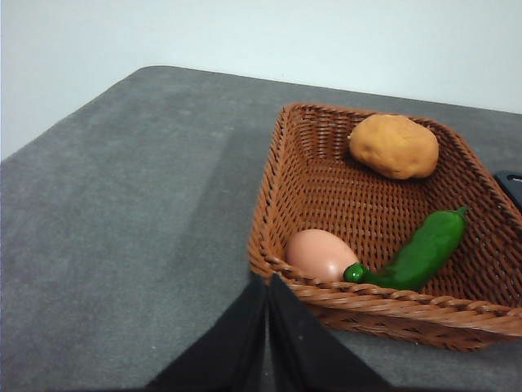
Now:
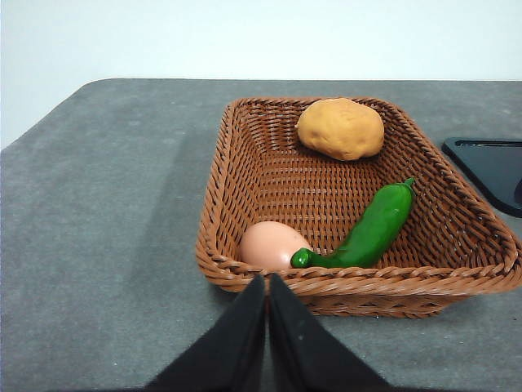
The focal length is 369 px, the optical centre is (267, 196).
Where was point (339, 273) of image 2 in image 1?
[393, 294]
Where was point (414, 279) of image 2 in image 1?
[469, 313]
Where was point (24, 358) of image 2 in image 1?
[67, 326]
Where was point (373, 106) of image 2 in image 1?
[429, 128]
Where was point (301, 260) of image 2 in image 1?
[355, 275]
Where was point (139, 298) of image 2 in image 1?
[181, 285]
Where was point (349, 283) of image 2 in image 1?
[402, 306]
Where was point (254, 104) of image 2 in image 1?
[308, 110]
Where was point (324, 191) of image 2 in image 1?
[369, 206]
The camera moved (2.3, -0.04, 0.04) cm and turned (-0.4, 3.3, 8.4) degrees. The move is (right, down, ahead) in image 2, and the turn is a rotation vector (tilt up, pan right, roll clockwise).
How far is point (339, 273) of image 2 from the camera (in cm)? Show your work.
Match in image 1: (393, 294)
Lens distortion: small
Corrected for the turn = (393, 294) rotated by (0.4, -3.3, -8.4) degrees = (382, 272)
Disparity in x = 382 − 339 = 43 px
Pixels from centre = 382 − 267 = 115 px
Depth = (focal length × move right − pixels from centre × move ahead) / disparity = (369 × 2.3 − 115 × 0.04) / 43 = (848.7 − 4.6) / 43 = 844.1 / 43 = 19.6 cm
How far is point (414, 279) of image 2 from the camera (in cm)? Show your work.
Match in image 1: (469, 313)
Lens distortion: small
Corrected for the turn = (469, 313) rotated by (0.4, -3.3, -8.4) degrees = (456, 278)
Disparity in x = 456 − 414 = 42 px
Pixels from centre = 456 − 267 = 189 px
Depth = (focal length × move right − pixels from centre × move ahead) / disparity = (369 × 2.3 − 189 × 0.04) / 42 = (848.7 − 7.56) / 42 = 841.14 / 42 = 20.0 cm
